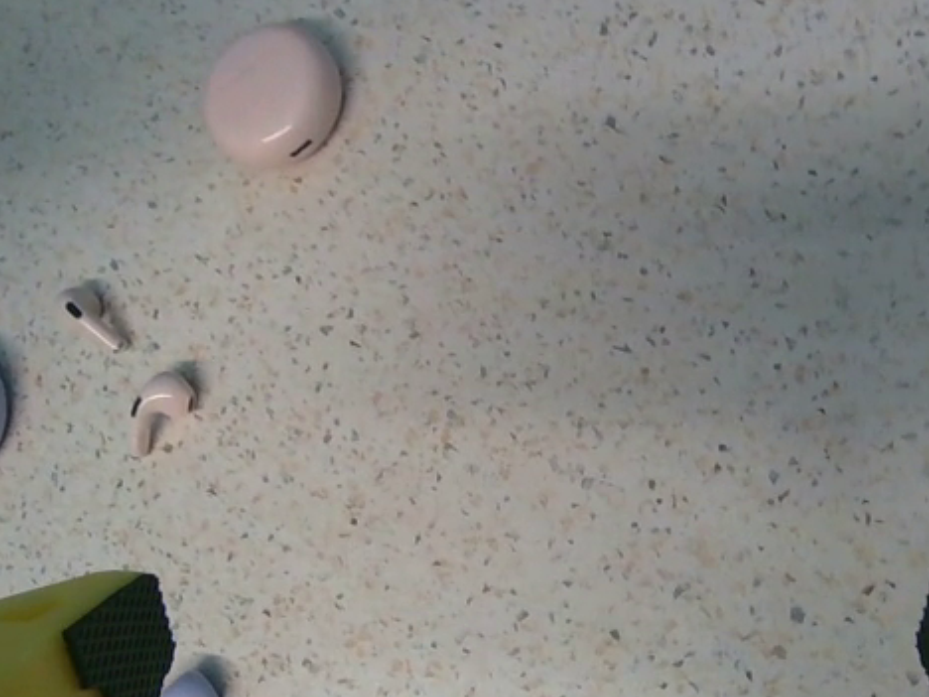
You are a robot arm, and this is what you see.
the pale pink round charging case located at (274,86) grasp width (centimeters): 5
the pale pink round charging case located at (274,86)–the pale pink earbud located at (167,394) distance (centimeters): 11
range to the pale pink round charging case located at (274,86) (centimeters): 25
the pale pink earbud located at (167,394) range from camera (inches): 10
